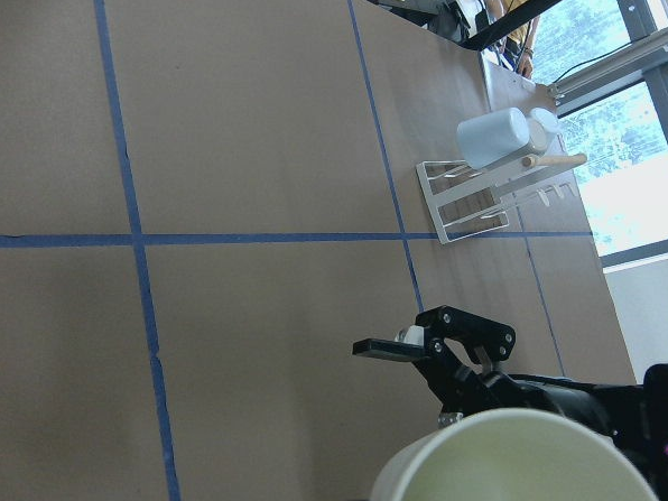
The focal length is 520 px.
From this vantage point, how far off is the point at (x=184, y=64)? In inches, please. About 21.7 inches
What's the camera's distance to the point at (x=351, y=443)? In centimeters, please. About 57.3 centimeters
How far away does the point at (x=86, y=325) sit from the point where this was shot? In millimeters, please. About 414 millimeters
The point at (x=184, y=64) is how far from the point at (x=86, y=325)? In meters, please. About 0.293 meters
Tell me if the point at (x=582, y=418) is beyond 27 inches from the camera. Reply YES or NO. NO
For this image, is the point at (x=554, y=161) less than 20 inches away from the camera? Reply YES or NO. NO
